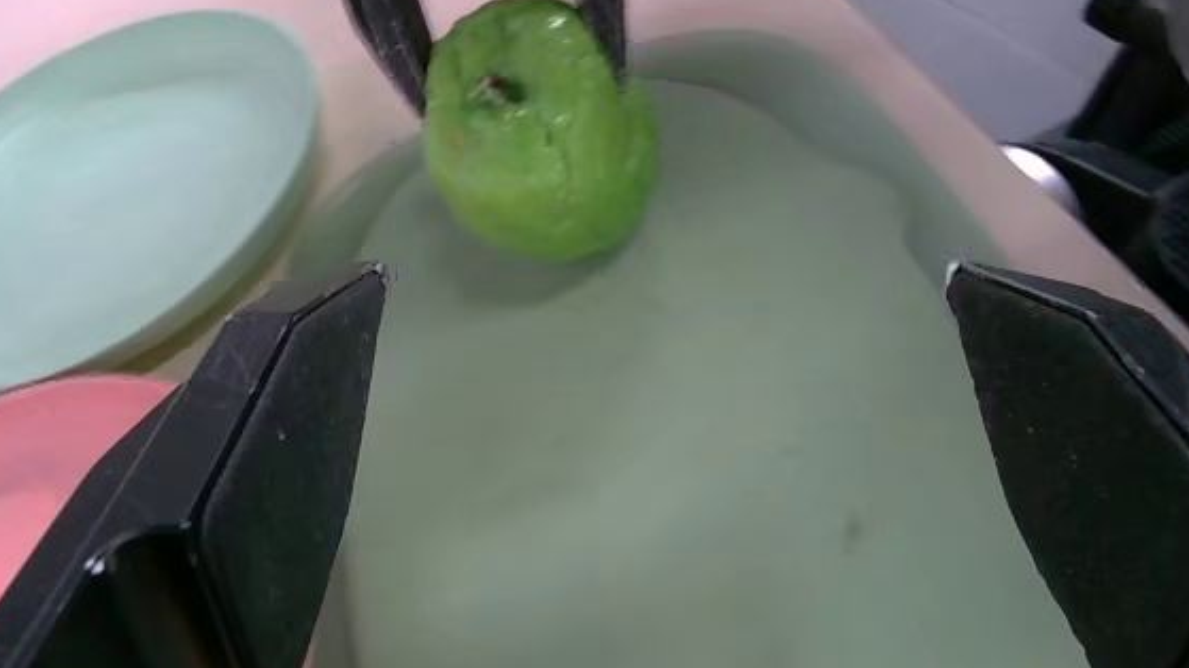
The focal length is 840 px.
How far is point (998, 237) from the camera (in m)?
0.234
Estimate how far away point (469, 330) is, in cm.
25.4
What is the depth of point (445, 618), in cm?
20.5
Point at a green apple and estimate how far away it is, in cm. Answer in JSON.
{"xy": [541, 149], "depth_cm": 21.6}
